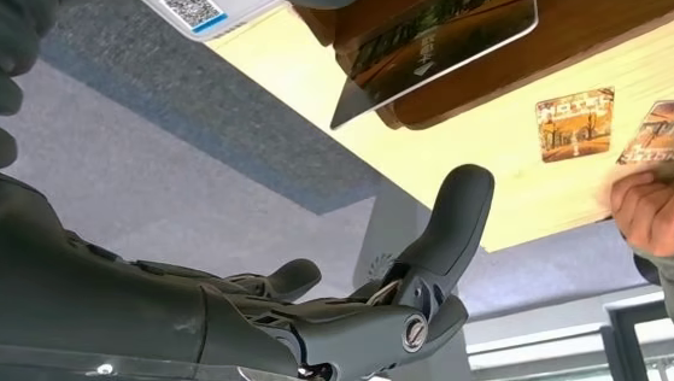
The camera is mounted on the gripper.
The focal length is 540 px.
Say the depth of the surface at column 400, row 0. 153 mm
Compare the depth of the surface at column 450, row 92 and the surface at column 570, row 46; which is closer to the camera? The surface at column 570, row 46
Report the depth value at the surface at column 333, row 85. 381 mm
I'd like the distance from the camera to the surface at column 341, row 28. 168 mm
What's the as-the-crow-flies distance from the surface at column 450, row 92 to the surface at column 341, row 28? 40 mm
